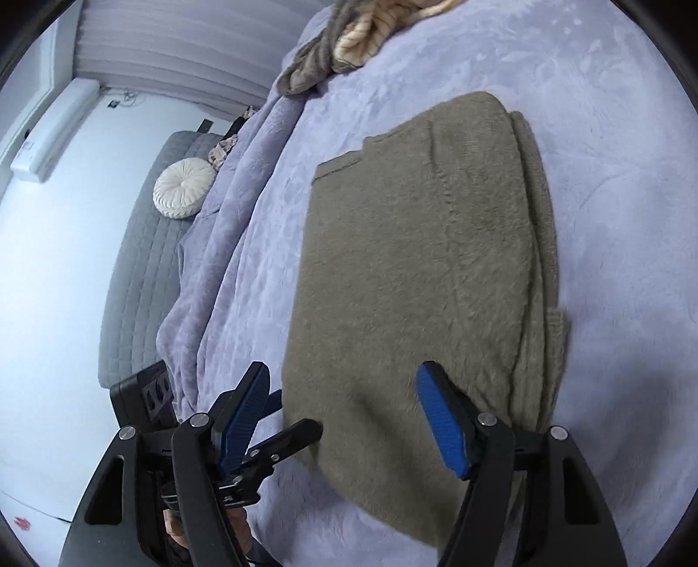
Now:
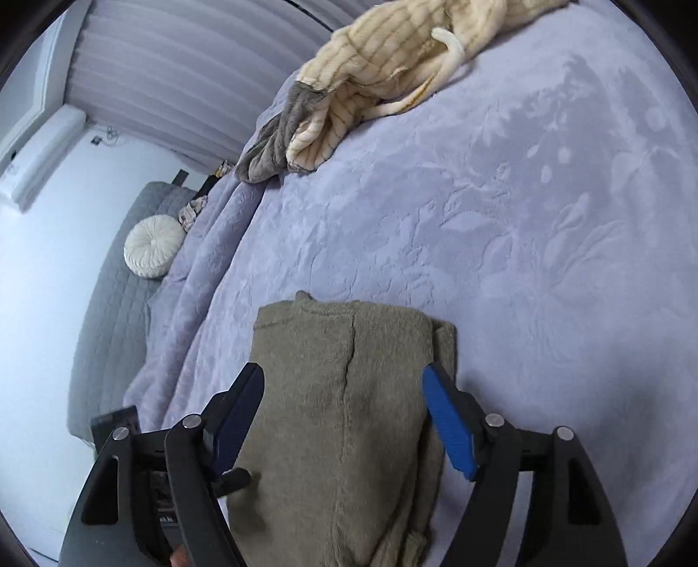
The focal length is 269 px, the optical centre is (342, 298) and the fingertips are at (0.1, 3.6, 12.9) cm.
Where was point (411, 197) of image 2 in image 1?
[465, 49]
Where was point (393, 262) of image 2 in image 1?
[458, 88]
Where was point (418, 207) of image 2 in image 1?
[473, 54]
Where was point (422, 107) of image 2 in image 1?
[459, 6]
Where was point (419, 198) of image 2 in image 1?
[471, 49]
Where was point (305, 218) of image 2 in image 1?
[361, 93]
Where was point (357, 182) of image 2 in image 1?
[413, 50]
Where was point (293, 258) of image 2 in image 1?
[353, 123]
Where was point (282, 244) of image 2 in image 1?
[337, 122]
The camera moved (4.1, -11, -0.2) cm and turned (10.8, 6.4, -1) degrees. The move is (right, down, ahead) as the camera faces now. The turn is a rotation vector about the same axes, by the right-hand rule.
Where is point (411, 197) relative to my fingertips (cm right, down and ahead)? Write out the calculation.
Match in image 1: (465, 49)
Lens distortion: too large to triangulate
Estimated depth ≈ 19.0 cm
Right of the camera ≈ 5.3 cm
Down from the camera ≈ -7.7 cm
From the fingertips = (right, down, depth) − fingertips = (5.3, -7.7, 19.0) − (0.1, 3.6, 12.9) = (5.2, -11.3, 6.1) cm
Between the fingers? no
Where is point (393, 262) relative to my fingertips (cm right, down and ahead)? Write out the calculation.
Match in image 1: (458, 88)
Lens distortion: too large to triangulate
Estimated depth ≈ 19.2 cm
Right of the camera = (x − centre x) × depth / focal length = (393 − 342) × 19.2 / 269 = 3.6 cm
Down from the camera = (y − centre y) × depth / focal length = (262 − 298) × 19.2 / 269 = -2.6 cm
From the fingertips = (right, down, depth) − fingertips = (3.6, -2.6, 19.2) − (0.1, 3.6, 12.9) = (3.5, -6.2, 6.3) cm
Between the fingers? no
